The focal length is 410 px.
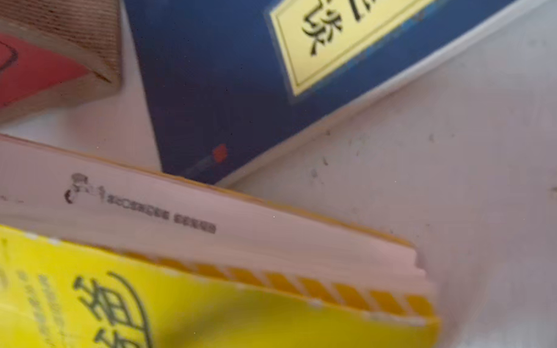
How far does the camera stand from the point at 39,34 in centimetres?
19.9

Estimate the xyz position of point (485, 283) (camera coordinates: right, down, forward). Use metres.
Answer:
(0.060, 0.029, 0.113)

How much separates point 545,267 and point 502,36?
0.059 meters

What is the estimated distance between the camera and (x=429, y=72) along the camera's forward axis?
0.121 metres

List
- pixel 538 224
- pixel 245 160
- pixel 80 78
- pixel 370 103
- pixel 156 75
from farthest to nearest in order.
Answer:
pixel 80 78
pixel 156 75
pixel 245 160
pixel 370 103
pixel 538 224

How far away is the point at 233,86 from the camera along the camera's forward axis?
0.546 ft

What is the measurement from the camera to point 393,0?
0.116 metres

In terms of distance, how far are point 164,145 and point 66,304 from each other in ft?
0.318

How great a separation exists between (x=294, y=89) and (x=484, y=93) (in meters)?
0.062

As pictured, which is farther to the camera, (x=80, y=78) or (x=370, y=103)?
(x=80, y=78)

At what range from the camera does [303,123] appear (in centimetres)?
14.4

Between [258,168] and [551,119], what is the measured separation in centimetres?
10.2

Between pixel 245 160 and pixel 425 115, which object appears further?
pixel 245 160

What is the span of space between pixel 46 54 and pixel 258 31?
0.425ft

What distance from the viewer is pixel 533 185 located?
0.104m

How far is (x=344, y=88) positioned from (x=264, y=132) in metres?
0.040

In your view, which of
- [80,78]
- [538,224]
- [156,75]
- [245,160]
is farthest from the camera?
[80,78]

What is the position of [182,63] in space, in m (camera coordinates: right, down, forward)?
(-0.042, -0.046, 0.187)

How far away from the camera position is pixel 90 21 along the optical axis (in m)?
0.215

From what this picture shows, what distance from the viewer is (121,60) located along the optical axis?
8.90 inches

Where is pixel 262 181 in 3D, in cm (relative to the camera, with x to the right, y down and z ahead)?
(-0.6, 0.3, 16.5)

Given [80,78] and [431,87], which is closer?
[431,87]

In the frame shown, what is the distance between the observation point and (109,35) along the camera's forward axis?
0.219 m
